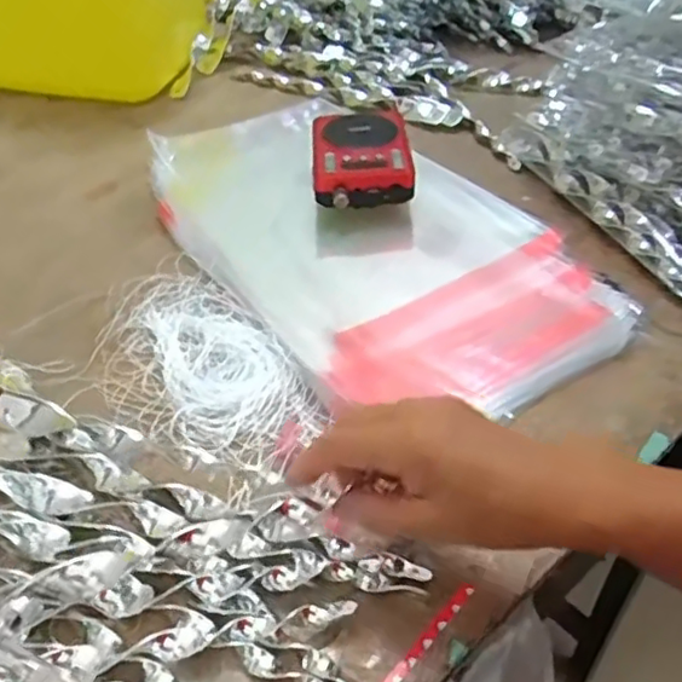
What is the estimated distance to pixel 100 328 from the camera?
572 millimetres

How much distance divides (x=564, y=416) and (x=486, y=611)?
0.152 metres

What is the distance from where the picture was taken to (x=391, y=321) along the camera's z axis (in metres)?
0.538

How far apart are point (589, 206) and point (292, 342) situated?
1.036 feet

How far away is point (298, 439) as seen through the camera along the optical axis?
1.558 feet

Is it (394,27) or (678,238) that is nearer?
(678,238)

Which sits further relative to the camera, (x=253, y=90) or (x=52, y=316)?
(x=253, y=90)

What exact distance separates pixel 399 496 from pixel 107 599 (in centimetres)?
17.2

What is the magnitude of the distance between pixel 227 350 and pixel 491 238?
26.1 centimetres

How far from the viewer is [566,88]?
0.653 metres

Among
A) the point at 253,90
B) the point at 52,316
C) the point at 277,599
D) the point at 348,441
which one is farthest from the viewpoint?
the point at 253,90

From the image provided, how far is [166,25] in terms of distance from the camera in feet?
2.882

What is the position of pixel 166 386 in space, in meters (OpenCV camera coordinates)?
(-0.126, 0.033, 0.515)

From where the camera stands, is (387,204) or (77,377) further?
(387,204)

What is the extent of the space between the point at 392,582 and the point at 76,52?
767mm

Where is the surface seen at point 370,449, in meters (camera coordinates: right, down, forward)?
(0.014, 0.052, 0.341)

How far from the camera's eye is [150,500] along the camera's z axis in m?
0.432

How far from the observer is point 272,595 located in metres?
0.389

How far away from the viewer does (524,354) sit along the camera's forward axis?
514 millimetres

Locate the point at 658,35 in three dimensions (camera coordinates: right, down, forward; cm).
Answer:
(27.1, -26.0, 60.9)

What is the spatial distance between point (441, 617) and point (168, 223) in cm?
43.8

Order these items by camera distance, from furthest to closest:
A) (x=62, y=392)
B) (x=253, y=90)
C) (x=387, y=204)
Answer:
(x=253, y=90) > (x=387, y=204) > (x=62, y=392)

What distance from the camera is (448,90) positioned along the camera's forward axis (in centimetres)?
85.7
